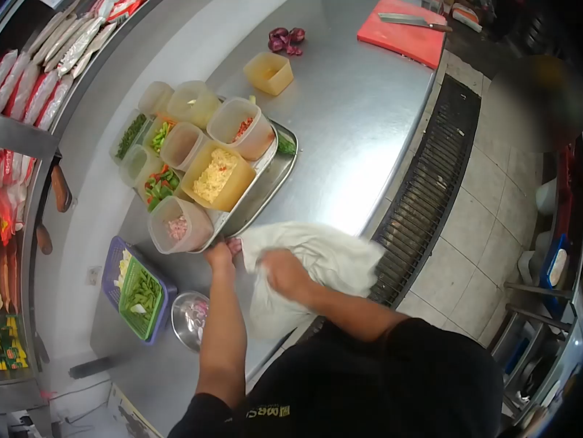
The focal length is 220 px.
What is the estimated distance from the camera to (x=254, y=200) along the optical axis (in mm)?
580

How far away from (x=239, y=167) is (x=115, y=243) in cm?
59.5

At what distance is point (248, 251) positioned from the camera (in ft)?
1.809

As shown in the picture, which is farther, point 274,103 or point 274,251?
point 274,103

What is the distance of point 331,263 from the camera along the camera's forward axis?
503 mm

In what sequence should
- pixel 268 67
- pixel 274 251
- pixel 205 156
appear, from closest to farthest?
1. pixel 205 156
2. pixel 274 251
3. pixel 268 67

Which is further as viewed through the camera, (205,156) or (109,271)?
(109,271)

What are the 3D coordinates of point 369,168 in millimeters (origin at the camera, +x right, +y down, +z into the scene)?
(201, -128, 535)

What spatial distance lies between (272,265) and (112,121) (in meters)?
0.660

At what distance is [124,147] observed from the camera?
0.505 m

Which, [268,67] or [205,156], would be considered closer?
[205,156]

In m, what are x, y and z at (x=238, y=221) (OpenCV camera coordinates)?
(-0.138, 0.006, 0.578)

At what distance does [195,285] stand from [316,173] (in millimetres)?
474

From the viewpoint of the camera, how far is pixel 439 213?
4.046 ft

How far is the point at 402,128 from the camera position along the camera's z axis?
527 millimetres

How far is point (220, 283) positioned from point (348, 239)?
1.016 feet

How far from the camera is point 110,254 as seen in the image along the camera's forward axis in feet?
1.992

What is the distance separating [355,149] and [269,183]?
9.61 inches

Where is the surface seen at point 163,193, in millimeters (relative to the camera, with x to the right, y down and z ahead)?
(-287, -60, 444)

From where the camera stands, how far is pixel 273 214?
1.897 feet

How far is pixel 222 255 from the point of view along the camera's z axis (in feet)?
1.618

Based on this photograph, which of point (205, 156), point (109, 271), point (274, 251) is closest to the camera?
point (205, 156)

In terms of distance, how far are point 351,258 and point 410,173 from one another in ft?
3.624
